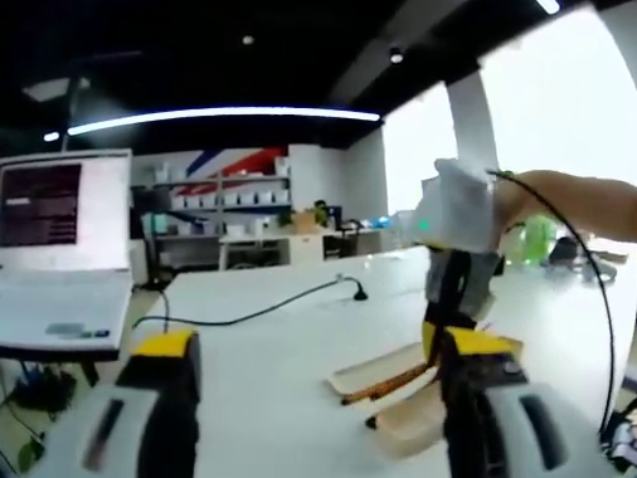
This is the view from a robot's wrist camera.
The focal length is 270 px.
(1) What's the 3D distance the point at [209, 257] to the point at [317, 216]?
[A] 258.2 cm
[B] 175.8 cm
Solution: [A] 258.2 cm
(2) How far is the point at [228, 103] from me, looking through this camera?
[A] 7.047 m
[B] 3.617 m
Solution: [B] 3.617 m
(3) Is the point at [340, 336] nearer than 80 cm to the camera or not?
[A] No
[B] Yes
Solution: [B] Yes
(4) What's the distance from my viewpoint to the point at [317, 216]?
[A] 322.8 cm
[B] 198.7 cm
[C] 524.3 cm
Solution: [A] 322.8 cm
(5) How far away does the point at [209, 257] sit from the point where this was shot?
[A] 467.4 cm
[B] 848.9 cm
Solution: [A] 467.4 cm
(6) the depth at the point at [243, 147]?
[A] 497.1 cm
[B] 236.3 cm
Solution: [A] 497.1 cm
